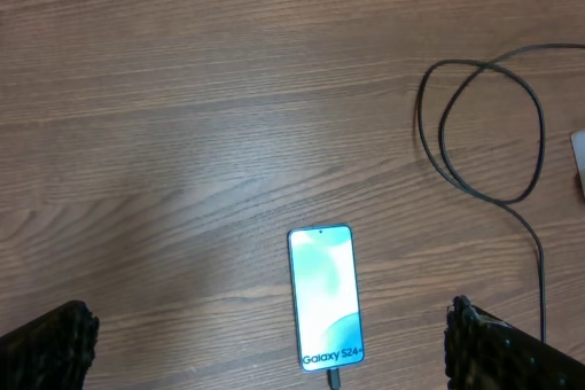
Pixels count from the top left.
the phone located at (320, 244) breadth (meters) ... 0.08
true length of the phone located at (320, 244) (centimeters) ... 16
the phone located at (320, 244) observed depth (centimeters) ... 42
